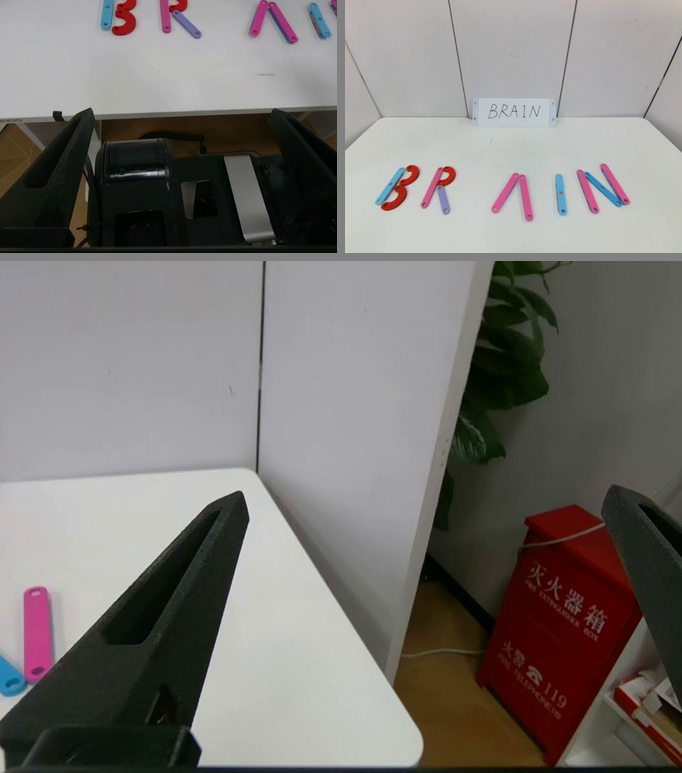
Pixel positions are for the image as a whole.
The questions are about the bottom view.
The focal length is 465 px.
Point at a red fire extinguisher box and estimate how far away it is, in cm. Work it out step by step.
Position in the image: (564, 616)
Endpoints: (502, 603), (612, 667)
Span in the image = sqrt((612 - 502)**2 + (667 - 603)**2) = 127 px
True span ~ 30.8 cm
Distance = focal length * true span / span in the image = 465 * 30.8 / 127 = 112.8 cm
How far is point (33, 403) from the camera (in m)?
0.63
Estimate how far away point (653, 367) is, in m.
1.00
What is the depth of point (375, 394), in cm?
56.8
